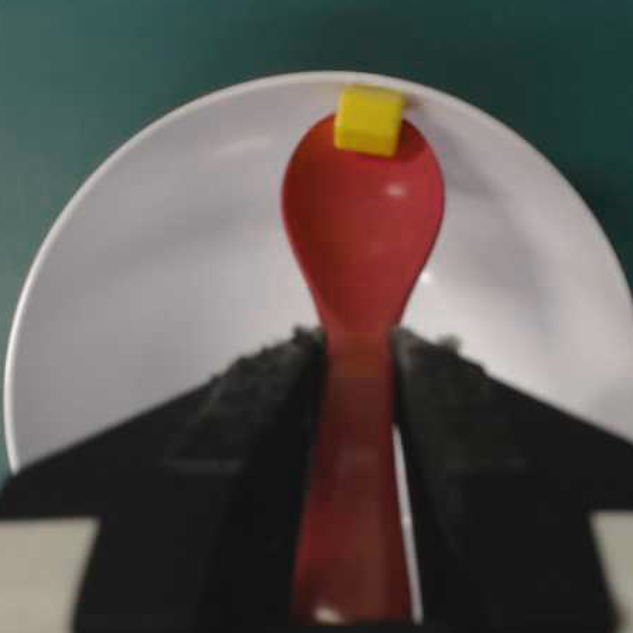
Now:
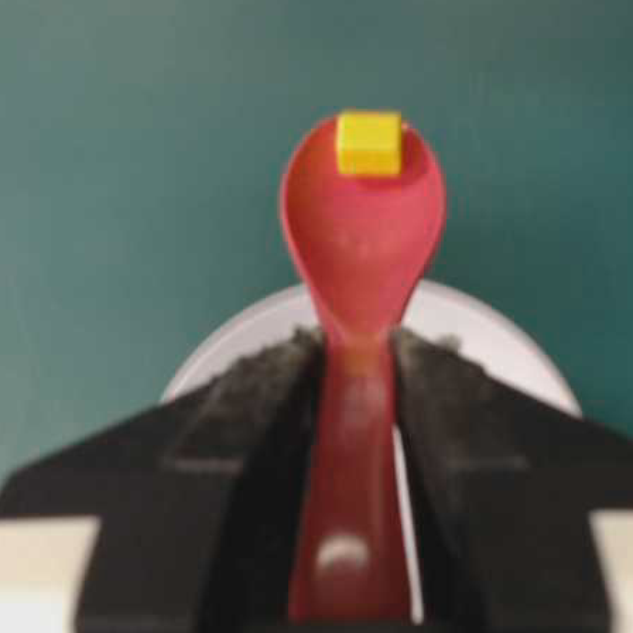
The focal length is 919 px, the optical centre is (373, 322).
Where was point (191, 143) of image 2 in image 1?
out of view
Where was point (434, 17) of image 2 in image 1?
out of view
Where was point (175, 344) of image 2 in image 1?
[80, 174]
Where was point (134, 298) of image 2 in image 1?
[21, 116]
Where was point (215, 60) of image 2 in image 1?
out of view
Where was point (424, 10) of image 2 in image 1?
out of view
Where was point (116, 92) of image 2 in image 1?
out of view
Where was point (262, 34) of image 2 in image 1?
out of view
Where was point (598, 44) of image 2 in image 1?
out of view
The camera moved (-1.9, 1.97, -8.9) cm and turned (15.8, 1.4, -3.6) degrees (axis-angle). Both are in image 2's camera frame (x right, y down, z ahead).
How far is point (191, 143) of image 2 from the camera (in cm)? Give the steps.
Match in image 1: out of view, so can't triangulate
Estimated depth: about 42.7 cm
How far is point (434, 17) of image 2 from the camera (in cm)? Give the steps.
Match in image 1: out of view, so can't triangulate
Estimated depth: about 44.6 cm
